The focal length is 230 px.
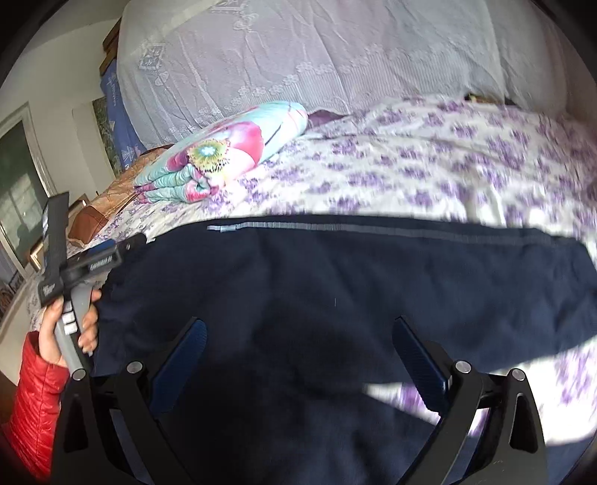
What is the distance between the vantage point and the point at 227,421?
12.5 centimetres

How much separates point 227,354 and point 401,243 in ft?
0.645

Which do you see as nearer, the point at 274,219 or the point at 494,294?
the point at 494,294

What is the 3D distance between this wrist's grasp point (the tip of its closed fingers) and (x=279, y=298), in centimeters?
7.3

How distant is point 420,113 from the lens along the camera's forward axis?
396mm

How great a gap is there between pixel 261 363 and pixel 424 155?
45.2 centimetres

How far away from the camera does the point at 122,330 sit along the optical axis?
0.202 m

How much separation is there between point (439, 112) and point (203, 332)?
57.5cm

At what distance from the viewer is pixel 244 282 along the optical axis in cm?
22.7

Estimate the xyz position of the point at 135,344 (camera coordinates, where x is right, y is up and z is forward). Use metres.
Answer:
(-0.178, -0.097, 0.187)

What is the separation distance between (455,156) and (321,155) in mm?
296

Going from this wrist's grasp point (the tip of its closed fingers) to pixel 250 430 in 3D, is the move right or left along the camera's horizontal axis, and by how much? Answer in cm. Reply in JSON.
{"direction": "left", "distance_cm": 3.5}

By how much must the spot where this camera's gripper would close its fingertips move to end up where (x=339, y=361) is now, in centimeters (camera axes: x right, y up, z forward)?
(2.5, -3.6, 1.2)

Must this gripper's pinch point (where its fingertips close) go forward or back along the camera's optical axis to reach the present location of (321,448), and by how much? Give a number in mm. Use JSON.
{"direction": "back", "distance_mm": 28}

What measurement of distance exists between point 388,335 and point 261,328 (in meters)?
0.100

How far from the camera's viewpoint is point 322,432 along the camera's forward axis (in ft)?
0.357

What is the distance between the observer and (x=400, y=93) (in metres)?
0.443

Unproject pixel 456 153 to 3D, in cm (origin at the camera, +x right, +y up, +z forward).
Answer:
(30.5, 19.6, 34.1)

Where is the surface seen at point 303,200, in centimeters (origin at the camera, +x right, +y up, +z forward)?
(0.5, 8.4, 35.1)

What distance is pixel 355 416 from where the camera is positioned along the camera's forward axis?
112 mm

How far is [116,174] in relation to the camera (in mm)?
1218

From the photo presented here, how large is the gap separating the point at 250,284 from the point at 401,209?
0.208 meters

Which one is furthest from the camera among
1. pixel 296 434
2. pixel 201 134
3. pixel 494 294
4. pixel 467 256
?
pixel 201 134

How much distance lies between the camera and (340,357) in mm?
143

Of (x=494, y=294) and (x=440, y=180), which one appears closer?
(x=494, y=294)

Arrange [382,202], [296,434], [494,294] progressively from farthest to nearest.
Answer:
1. [382,202]
2. [494,294]
3. [296,434]

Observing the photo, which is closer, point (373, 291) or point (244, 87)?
point (373, 291)
